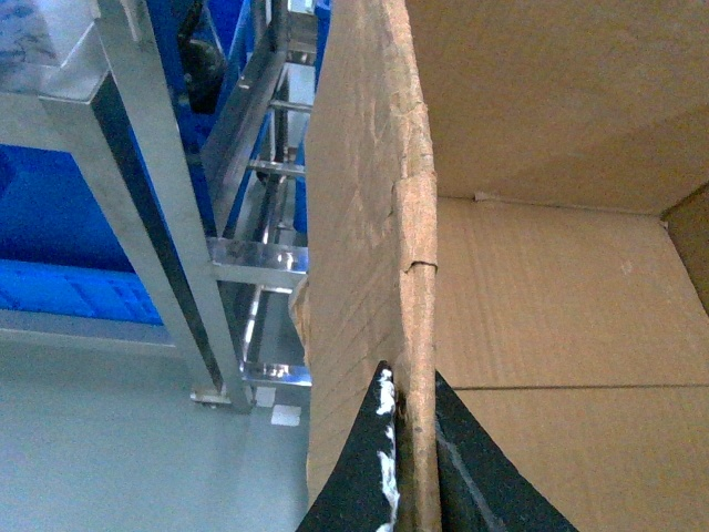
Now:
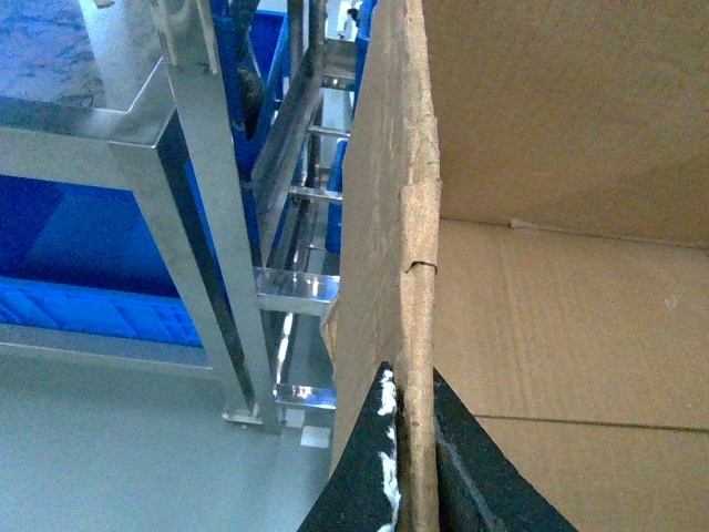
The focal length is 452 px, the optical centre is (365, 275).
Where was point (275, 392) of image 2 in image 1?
[241, 370]
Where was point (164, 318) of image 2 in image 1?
[122, 295]
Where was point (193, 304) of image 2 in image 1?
[148, 277]
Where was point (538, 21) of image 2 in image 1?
out of view
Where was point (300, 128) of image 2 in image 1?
[262, 102]
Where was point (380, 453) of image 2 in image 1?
on the gripper
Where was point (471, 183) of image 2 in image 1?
hidden
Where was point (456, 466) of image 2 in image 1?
on the gripper
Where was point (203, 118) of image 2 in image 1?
[139, 72]
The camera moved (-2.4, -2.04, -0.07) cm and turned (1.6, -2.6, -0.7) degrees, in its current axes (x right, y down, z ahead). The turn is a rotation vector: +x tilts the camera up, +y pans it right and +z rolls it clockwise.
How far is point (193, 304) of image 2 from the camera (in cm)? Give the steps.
In image 1: (148, 277)
Lens distortion: small
With the camera's turn undone = (148, 277) rotated by (-1.6, 2.6, 0.7) degrees = (173, 287)
Parallax in x = 173 - 193 = -20 px
Pixels from centre = 173 - 365 = -192 px
Depth = (focal length * move right - pixels from centre * move ahead) / parallax = (452 * (-2.4) - (-192) * (-0.07)) / (-20) = (-1084.8 - 13.44) / (-20) = -1098.24 / (-20) = 54.9 cm
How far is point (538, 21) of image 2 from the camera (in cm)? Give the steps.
In image 1: out of view, so can't triangulate
Depth ~ 20.1 cm
